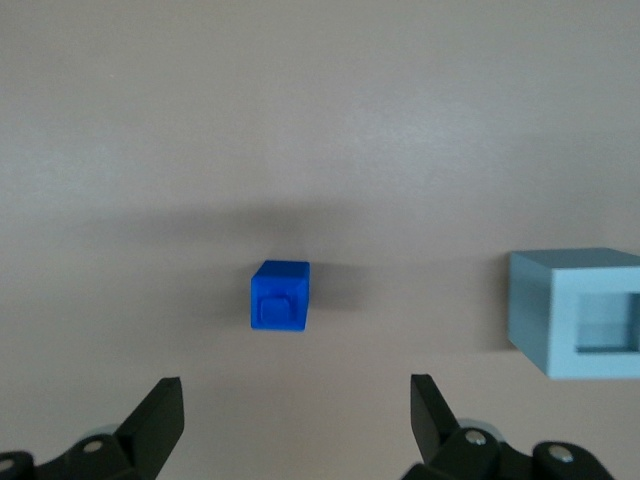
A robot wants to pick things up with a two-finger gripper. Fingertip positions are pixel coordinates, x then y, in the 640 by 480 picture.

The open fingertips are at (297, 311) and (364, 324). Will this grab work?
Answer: No

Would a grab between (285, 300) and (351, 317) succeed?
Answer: No

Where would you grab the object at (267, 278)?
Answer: [[245, 295], [319, 298]]

